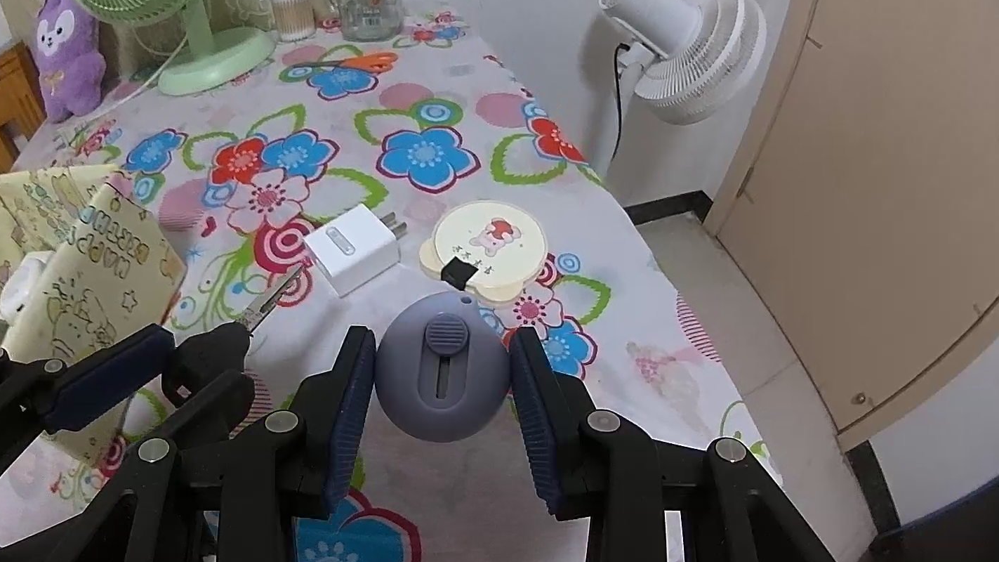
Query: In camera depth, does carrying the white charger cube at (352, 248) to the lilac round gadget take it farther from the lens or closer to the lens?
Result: closer
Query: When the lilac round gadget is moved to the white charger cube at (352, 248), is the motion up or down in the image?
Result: up
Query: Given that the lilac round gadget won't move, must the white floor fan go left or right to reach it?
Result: left
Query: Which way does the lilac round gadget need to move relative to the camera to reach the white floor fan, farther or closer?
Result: farther
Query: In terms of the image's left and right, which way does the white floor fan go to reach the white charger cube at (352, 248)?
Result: left
